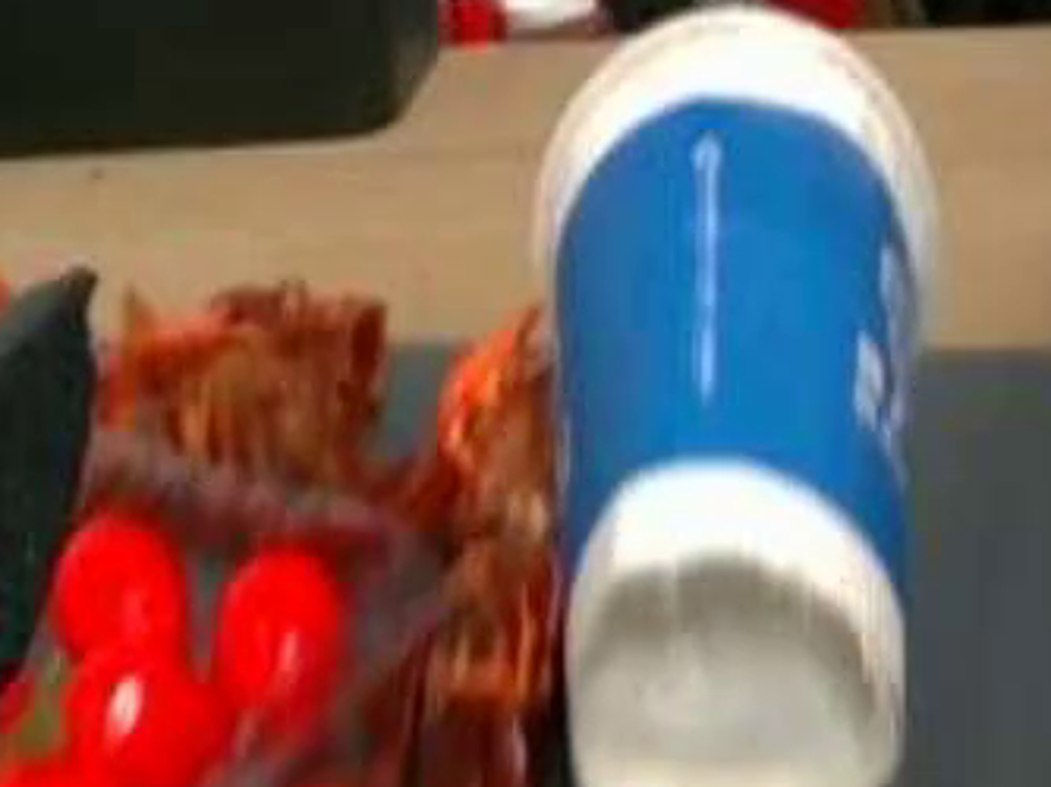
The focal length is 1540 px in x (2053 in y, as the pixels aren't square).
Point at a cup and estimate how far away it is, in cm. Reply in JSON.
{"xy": [737, 413], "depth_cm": 26.1}
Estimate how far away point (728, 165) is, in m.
0.300
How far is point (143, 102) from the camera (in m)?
0.601
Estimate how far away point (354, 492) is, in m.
0.337
